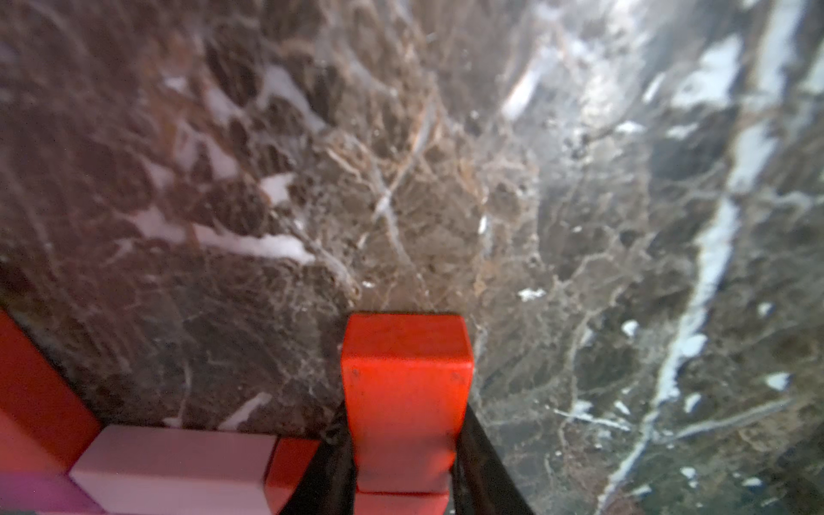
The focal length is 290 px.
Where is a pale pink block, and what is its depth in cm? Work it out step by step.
Position in the image: (147, 471)
Endpoints: (73, 467), (264, 478)
Span in pixels = sqrt((264 - 73)**2 + (478 - 467)**2) = 191 px
Physical span ~ 6.0 cm
Distance = focal length * physical span / span in pixels = 290 * 6.0 / 191 = 9.1 cm
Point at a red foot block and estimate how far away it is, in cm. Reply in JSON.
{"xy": [407, 365], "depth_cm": 6.2}
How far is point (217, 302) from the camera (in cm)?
7.4
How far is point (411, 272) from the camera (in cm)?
6.9
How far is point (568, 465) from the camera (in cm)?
11.4
